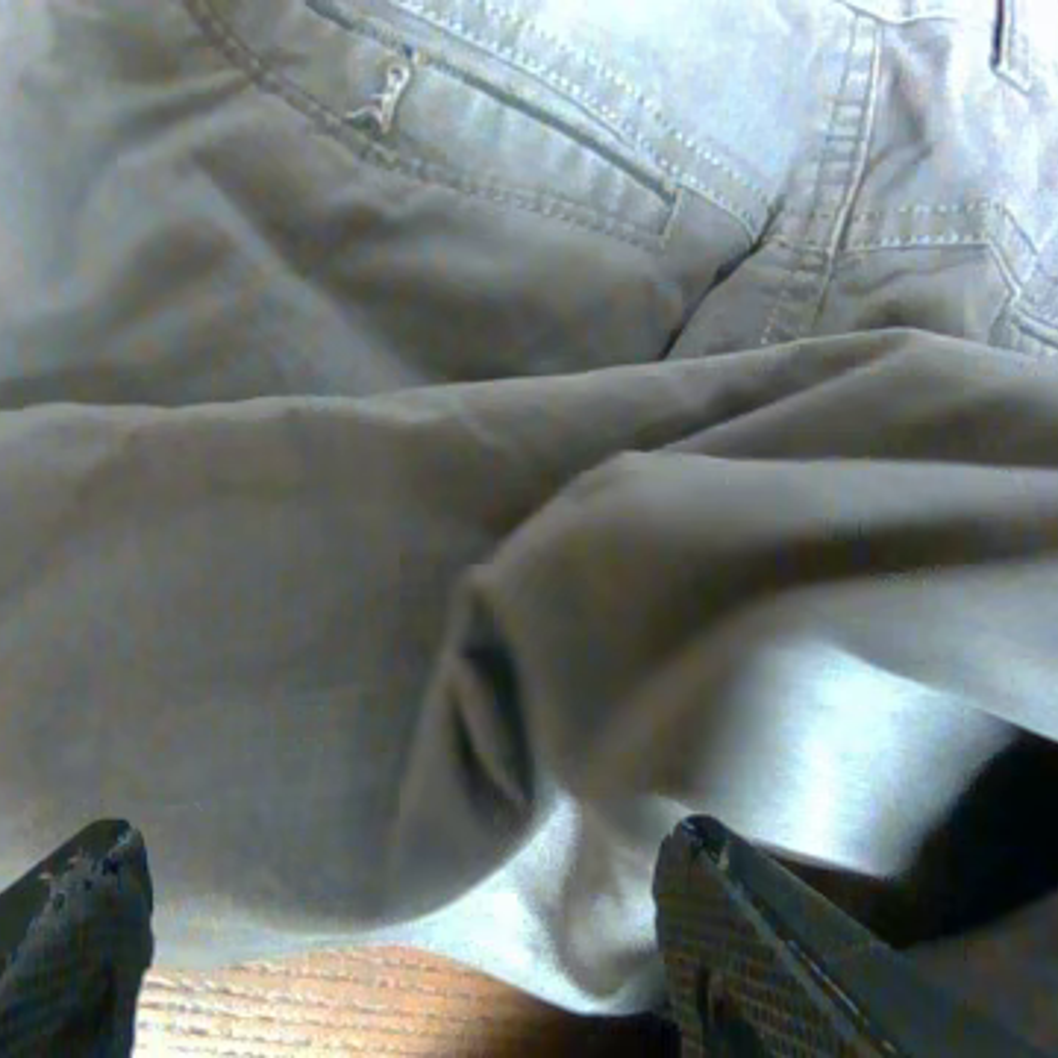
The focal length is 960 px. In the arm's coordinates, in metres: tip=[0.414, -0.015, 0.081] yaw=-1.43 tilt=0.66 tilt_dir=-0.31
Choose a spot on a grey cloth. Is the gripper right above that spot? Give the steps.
Grey cloth: pixel (415, 439)
Where the gripper would land: (254, 771)
Error right in the picture ~ 0.030 m
Error up in the picture ~ 0.063 m
Picture right, in the arm's axes = (cos(yaw), sin(yaw)) = (cos(-1.43), sin(-1.43)) = (0.140, -0.990)
Picture up, in the arm's axes = (-sin(yaw), cos(yaw)) = (0.990, 0.140)
Move = error right * picture right + error up * picture up = 0.030 * (0.140, -0.990) + 0.063 * (0.990, 0.140) = (0.067, -0.021) m
Target = tip + move = (0.414, -0.015) + (0.067, -0.021) = (0.481, -0.036) m
Length of the move = sqrt(0.067**2 + (-0.021)**2) = 0.070 m
Lined up (within 0.02 m)? 0.070 >= 0.02, so no
